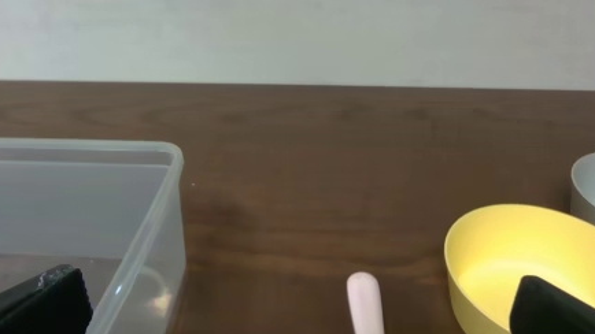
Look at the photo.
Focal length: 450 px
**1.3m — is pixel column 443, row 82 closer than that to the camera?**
Yep

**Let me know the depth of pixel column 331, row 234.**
0.364m

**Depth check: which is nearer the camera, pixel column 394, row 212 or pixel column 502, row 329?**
Pixel column 502, row 329

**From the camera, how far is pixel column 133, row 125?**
0.524m

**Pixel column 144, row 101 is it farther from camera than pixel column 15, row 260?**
Yep

